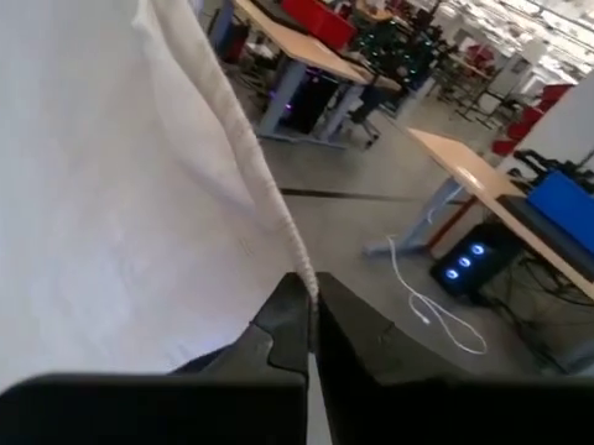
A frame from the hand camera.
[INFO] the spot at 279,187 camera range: 268 cm
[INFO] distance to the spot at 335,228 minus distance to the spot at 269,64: -140 cm
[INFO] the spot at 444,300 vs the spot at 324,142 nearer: the spot at 444,300
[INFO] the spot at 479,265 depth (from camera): 274 cm
